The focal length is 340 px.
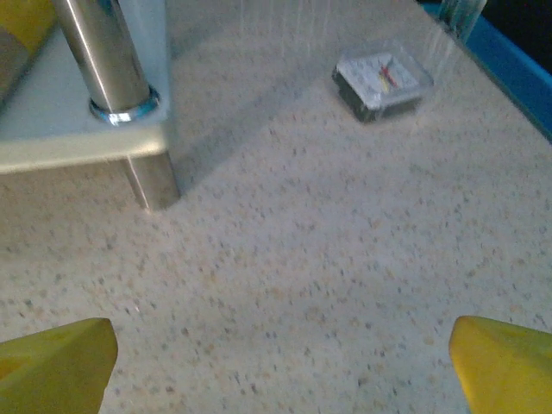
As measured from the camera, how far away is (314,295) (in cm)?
17.1

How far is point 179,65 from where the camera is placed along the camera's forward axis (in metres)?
0.297

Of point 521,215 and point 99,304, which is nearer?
point 99,304

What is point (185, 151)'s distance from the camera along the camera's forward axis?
23.0 cm

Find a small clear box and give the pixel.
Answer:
(382,82)

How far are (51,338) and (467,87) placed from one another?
0.344 m

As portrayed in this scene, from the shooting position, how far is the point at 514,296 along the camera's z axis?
17.6 centimetres

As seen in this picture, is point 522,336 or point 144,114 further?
point 144,114

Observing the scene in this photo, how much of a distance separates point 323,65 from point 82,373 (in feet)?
0.986

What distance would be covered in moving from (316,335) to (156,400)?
2.92 inches

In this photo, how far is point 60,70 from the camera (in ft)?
0.534

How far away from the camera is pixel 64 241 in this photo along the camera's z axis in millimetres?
182

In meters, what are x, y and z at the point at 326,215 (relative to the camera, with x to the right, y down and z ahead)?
(0.029, 0.003, 0.203)

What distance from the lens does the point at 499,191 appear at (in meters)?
0.222

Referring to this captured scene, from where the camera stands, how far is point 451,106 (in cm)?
28.0

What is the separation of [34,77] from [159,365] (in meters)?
0.145

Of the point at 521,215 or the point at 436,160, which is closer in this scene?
the point at 521,215

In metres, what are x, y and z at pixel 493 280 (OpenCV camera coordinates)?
(0.117, 0.038, 0.181)
